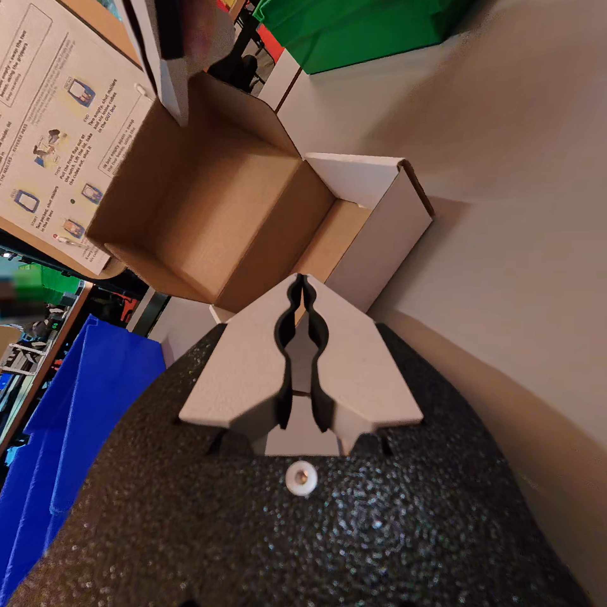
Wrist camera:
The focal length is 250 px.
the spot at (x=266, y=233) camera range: 21.6 centimetres
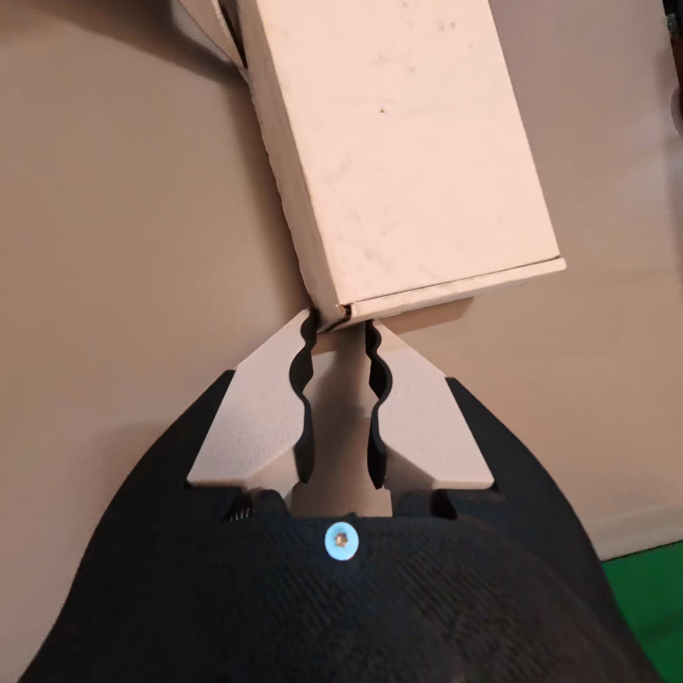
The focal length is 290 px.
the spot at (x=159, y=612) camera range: 4.2 centimetres
